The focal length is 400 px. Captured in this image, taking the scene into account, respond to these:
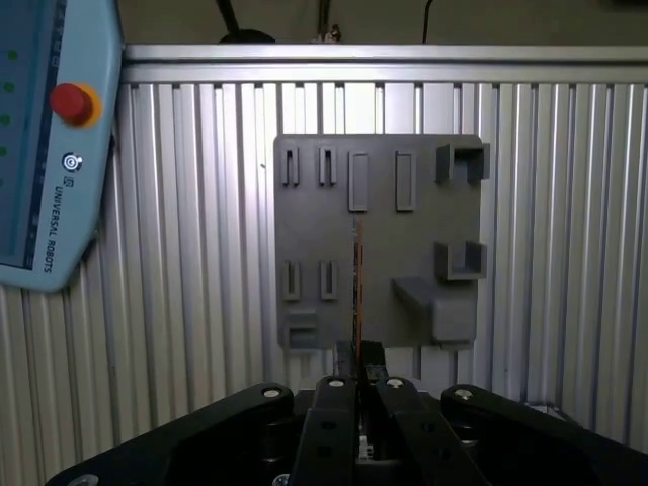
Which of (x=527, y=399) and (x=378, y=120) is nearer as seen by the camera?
(x=378, y=120)

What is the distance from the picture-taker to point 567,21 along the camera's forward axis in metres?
1.24

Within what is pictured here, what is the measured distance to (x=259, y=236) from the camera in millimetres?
402

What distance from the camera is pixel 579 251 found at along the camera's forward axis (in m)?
0.42

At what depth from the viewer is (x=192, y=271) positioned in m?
0.40

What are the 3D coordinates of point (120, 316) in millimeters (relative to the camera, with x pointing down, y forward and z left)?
(70, 402, 206)

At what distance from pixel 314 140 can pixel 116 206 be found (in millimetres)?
205

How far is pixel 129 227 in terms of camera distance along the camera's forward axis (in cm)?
39.4

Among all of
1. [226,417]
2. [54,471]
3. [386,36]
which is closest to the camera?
[226,417]

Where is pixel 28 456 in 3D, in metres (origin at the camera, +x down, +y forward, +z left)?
(0.218, 0.413, 0.308)

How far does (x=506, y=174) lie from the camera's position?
40.8cm

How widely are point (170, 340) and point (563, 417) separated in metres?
0.41

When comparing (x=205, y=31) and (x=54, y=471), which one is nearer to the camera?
(x=54, y=471)

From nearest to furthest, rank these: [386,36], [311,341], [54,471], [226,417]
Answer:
[226,417] → [311,341] → [54,471] → [386,36]

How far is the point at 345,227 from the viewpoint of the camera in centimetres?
39.8

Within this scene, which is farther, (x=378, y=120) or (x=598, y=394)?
(x=598, y=394)

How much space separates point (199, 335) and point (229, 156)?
0.601 feet

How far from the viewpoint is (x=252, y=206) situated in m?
0.40

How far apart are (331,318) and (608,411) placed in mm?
326

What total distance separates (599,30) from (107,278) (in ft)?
5.09

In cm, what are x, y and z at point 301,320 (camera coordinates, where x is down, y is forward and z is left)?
(7.0, 38.6, 2.3)

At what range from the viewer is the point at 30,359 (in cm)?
40.7

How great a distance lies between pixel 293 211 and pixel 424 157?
5.52 inches
